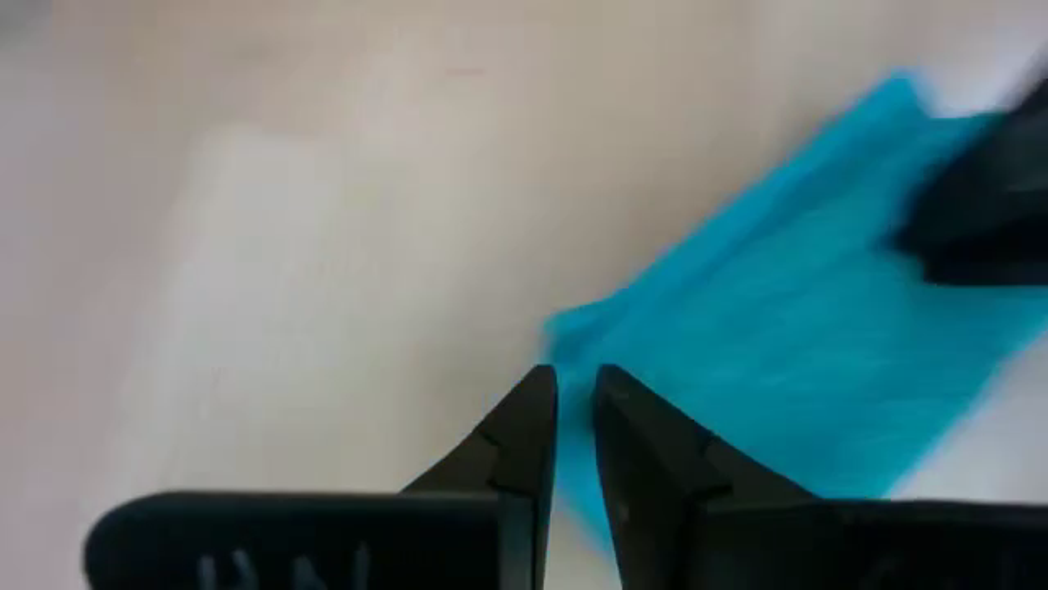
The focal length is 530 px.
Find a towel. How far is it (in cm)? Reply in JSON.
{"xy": [786, 328], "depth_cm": 14.4}
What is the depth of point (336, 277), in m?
0.13
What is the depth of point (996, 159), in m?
0.13
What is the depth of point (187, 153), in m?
0.12
